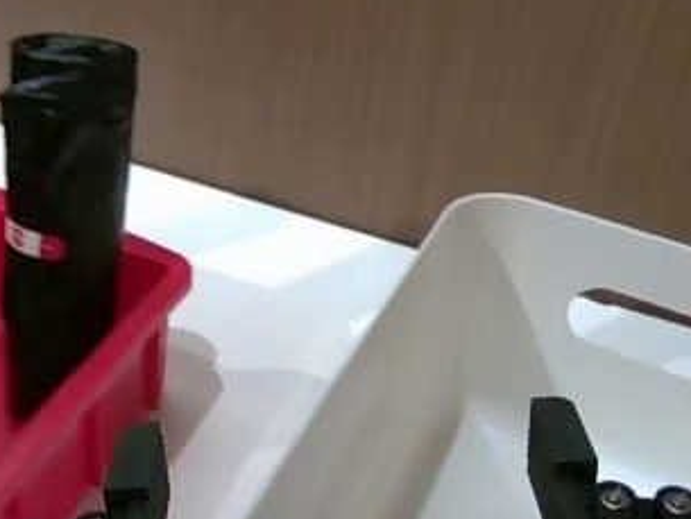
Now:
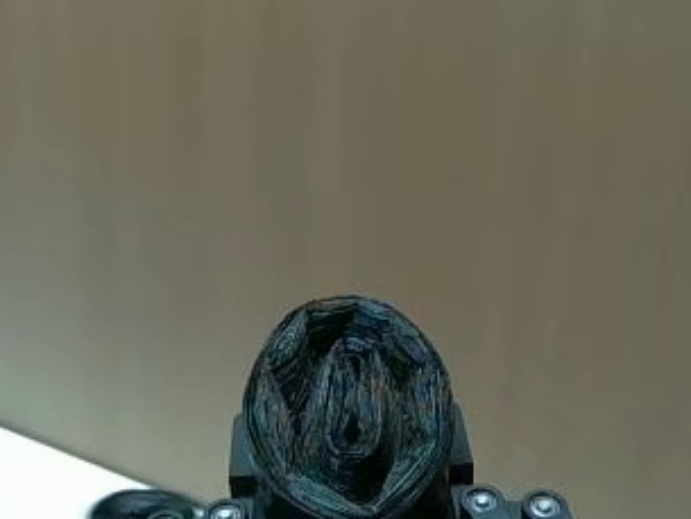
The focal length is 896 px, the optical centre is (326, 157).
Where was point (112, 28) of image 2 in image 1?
out of view
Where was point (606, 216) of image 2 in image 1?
out of view
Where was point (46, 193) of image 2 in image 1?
out of view
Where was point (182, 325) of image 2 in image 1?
out of view
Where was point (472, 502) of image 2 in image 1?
on the gripper
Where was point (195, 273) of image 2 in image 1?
out of view
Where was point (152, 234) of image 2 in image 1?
out of view
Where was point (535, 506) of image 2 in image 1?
on the gripper
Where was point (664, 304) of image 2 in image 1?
out of view
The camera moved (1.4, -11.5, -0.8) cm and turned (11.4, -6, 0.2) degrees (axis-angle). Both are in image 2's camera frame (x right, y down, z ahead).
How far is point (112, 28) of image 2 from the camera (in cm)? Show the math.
Match in image 1: out of view, so can't triangulate
Depth by eye: about 50.9 cm
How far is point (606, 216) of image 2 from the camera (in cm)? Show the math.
Match in image 1: out of view, so can't triangulate
Depth by eye: about 41.8 cm
